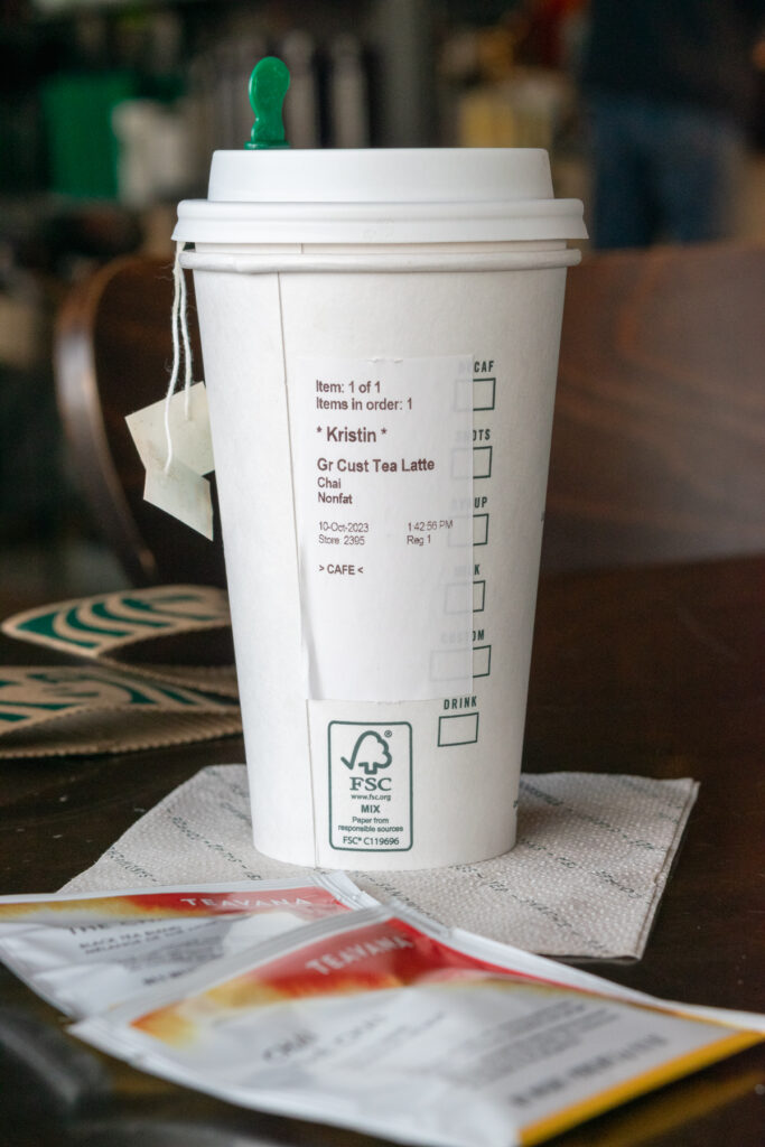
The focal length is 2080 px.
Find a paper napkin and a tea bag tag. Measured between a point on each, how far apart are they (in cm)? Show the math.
Paper napkin: pixel (501, 898), depth ≈ 44.5 cm
Tea bag tag: pixel (185, 459), depth ≈ 49.1 cm
Offset across the image ≈ 12.1 cm
Depth offset = 49.1 - 44.5 = 4.6 cm
Straight-line distance = √(offset across the image² + depth offset²) = √(12.1² + 4.6²) = 12.9 cm
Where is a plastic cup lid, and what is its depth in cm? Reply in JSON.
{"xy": [380, 196], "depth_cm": 43.8}
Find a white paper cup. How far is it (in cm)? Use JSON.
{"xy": [381, 482], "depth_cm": 44.7}
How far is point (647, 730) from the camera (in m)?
0.55
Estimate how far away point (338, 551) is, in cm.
45.5
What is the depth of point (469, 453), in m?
0.45
